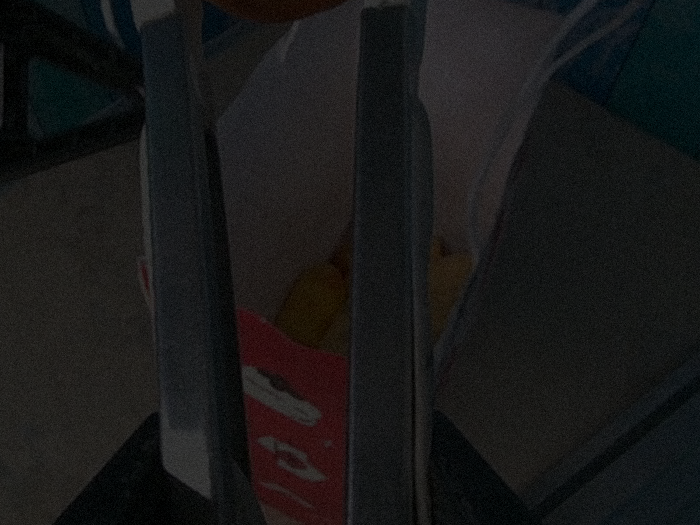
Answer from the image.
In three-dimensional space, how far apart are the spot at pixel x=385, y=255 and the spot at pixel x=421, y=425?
0.021 meters
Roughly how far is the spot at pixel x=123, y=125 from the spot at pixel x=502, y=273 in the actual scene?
0.389 meters
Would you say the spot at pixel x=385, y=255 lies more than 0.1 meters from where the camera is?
no
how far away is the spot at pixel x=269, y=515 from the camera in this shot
0.461 meters
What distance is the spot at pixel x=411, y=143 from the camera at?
0.090 meters
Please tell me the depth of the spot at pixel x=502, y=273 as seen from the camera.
0.565 meters
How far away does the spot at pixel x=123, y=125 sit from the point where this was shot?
0.236 meters
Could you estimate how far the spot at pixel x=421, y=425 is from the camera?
0.084 meters
